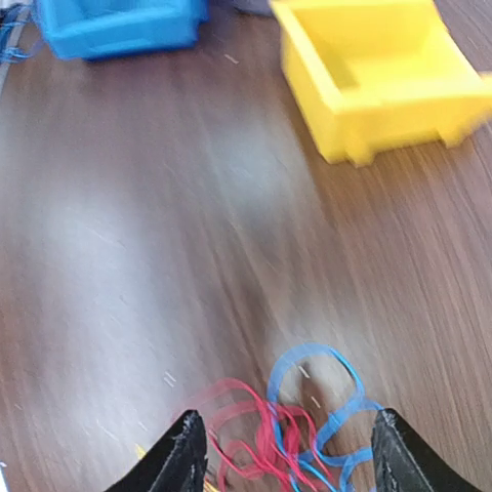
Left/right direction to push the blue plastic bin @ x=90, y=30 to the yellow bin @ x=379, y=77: right.
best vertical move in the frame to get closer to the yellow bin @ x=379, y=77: up
